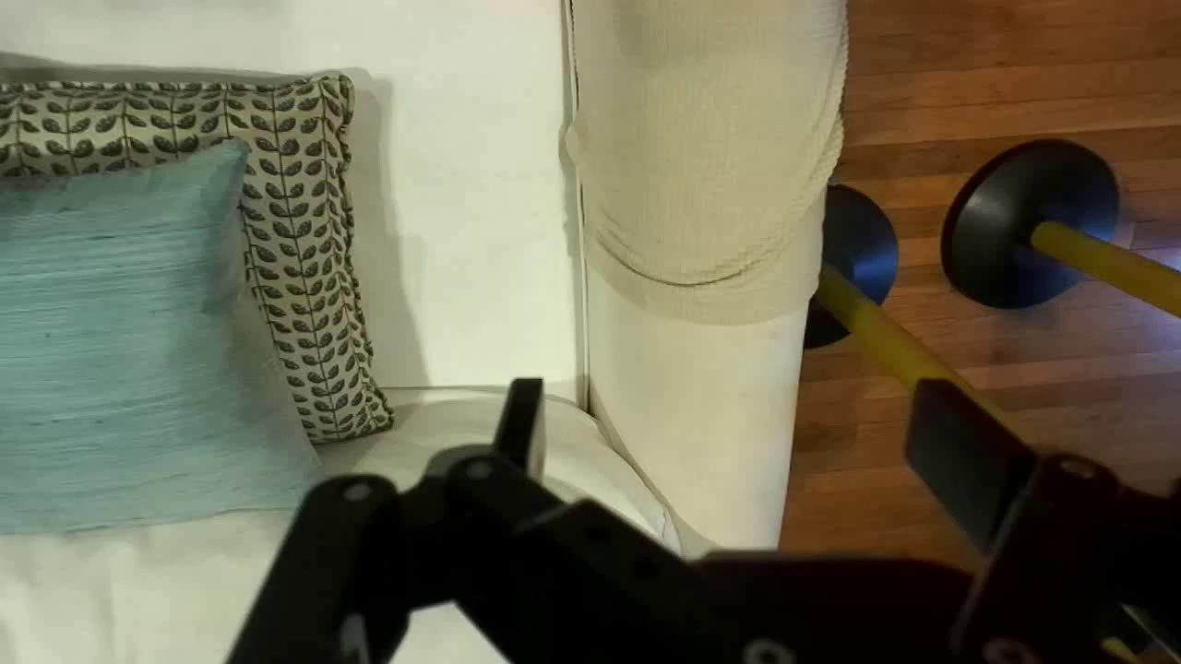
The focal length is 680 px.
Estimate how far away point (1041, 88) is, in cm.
134.7
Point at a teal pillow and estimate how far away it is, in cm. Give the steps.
Pixel: (153, 436)
Endpoints: (123, 170), (162, 521)
Span in the image = sqrt((162 - 123)^2 + (521 - 170)^2) = 353 px
Physical span: about 33.0 cm
Depth = focal length * physical span / span in the image = 680 * 33.0 / 353 = 63.6 cm
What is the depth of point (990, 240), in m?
1.442
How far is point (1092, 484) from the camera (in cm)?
11.2
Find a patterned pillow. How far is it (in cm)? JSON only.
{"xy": [79, 127], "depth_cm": 61.2}
